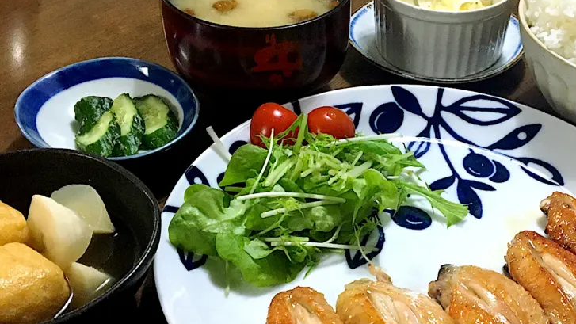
How long is the white small bowl with greens @ 108,108 physically? Report lengths in mm. No need to be exact. Roughly 99 mm.
Length of the straight line joining the green vegetable side dish @ 299,203 and the white plate with blue floral pattern @ 412,256? Report lengths in mm. No need to be exact. My estimate is 65 mm.
